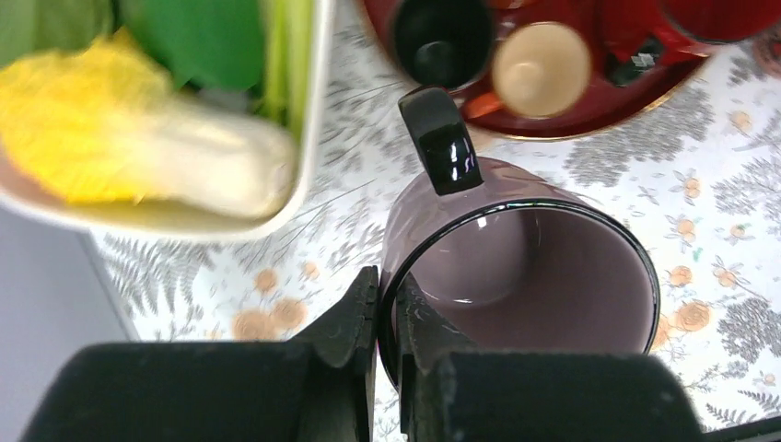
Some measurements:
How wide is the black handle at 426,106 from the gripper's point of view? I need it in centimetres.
Maybe 1.6 cm.
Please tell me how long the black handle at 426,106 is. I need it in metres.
close to 0.035 m
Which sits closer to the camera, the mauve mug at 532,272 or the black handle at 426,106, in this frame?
the black handle
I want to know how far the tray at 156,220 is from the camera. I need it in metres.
That's 0.300 m.
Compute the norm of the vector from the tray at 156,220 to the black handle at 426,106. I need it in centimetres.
It's about 26.3 cm.
